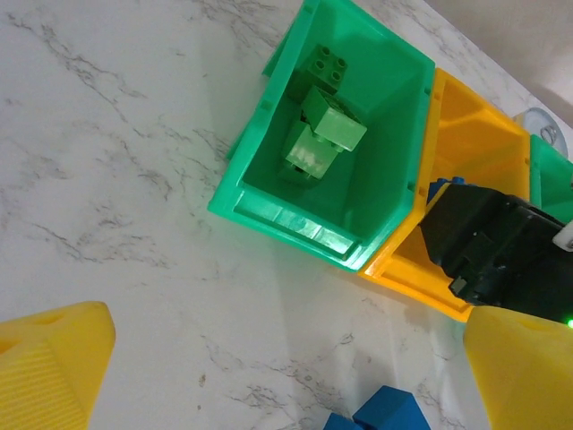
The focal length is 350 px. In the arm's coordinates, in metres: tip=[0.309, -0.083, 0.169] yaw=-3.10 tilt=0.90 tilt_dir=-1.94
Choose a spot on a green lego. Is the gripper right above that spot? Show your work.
Green lego: pixel (331, 120)
Going straight down, the gripper lands at: (181, 317)
Gap right in the image ≈ 0.069 m
Gap up in the image ≈ 0.124 m
Image right, in the arm's axes = (cos(yaw), sin(yaw)) = (cos(-3.10), sin(-3.10)) = (-0.999, -0.042)
Image up, in the arm's axes = (-sin(yaw), cos(yaw)) = (0.042, -0.999)
Move = gap right · image right + gap up · image up = 0.069 · (-0.999, -0.042) + 0.124 · (0.042, -0.999) = (-0.064, -0.127) m
Target = tip + move = (0.309, -0.083) + (-0.064, -0.127) = (0.245, -0.210) m
Length of the move = √((-0.064)² + (-0.127)²) = 0.142 m
Lined up (within 0.02 m)? 0.142 ≥ 0.02, so no
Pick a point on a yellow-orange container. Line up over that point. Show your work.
Yellow-orange container: pixel (474, 143)
Going straight down, the gripper lands at: (181, 317)
Gap right in the image ≈ 0.256 m
Gap up in the image ≈ 0.165 m
Image right, in the arm's axes = (cos(yaw), sin(yaw)) = (cos(-3.10), sin(-3.10)) = (-0.999, -0.042)
Image up, in the arm's axes = (-sin(yaw), cos(yaw)) = (0.042, -0.999)
Move = gap right · image right + gap up · image up = 0.256 · (-0.999, -0.042) + 0.165 · (0.042, -0.999) = (-0.249, -0.176) m
Target = tip + move = (0.309, -0.083) + (-0.249, -0.176) = (0.060, -0.259) m
Length of the move = √((-0.249)² + (-0.176)²) = 0.305 m
Lined up already (within 0.02 m)? 0.305 ≥ 0.02, so no
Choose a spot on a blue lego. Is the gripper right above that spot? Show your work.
Blue lego: pixel (392, 409)
Going straight down, the gripper lands at: (181, 317)
Gap right in the image ≈ 0.150 m
Gap up in the image ≈ -0.063 m
Image right, in the arm's axes = (cos(yaw), sin(yaw)) = (cos(-3.10), sin(-3.10)) = (-0.999, -0.042)
Image up, in the arm's axes = (-sin(yaw), cos(yaw)) = (0.042, -0.999)
Move = gap right · image right + gap up · image up = 0.150 · (-0.999, -0.042) + (-0.063) · (0.042, -0.999) = (-0.152, 0.057) m
Target = tip + move = (0.309, -0.083) + (-0.152, 0.057) = (0.157, -0.026) m
Length of the move = √((-0.152)² + 0.057²) = 0.162 m
Lined up (within 0.02 m)? 0.162 ≥ 0.02, so no
